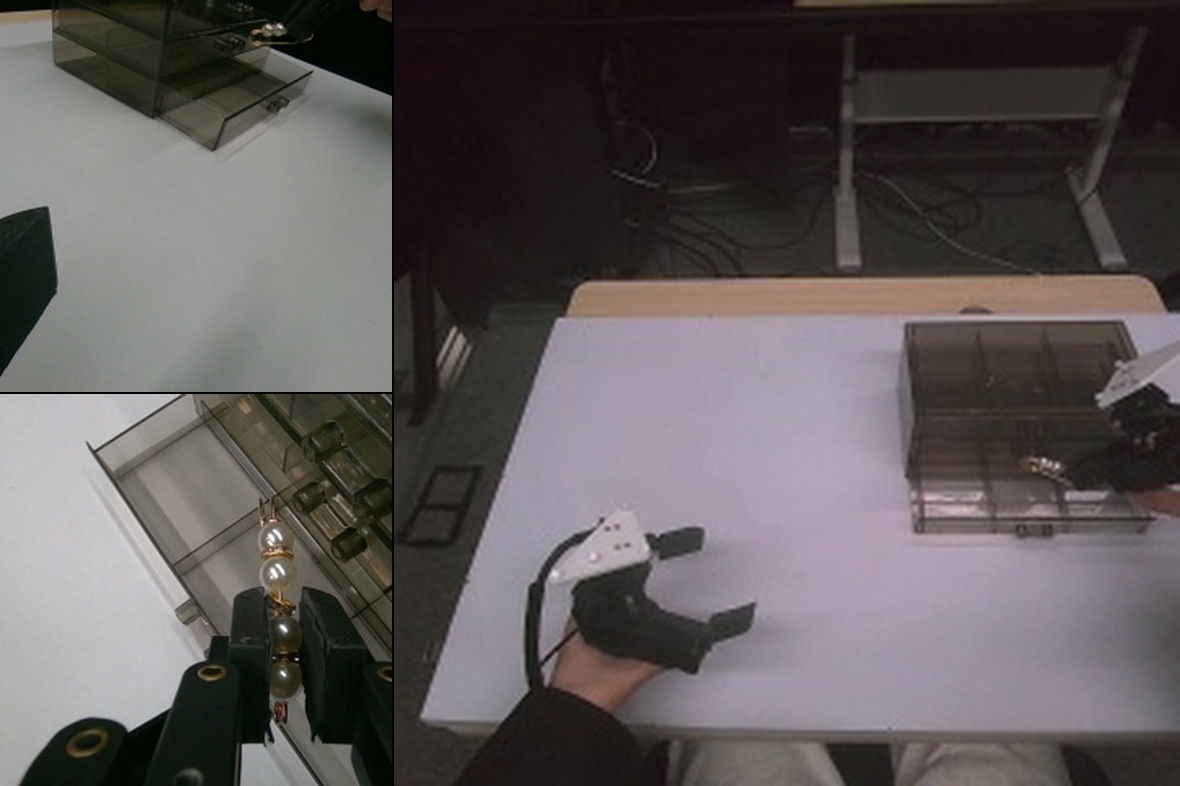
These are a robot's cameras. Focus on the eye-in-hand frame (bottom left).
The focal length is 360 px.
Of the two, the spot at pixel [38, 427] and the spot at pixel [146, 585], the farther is the spot at pixel [38, 427].
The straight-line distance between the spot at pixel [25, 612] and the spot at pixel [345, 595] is 0.17m.
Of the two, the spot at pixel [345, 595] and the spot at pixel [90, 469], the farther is the spot at pixel [90, 469].
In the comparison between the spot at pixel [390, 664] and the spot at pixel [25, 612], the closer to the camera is the spot at pixel [390, 664].
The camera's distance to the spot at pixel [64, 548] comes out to 0.21m.
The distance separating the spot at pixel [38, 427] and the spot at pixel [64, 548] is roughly 0.09m.
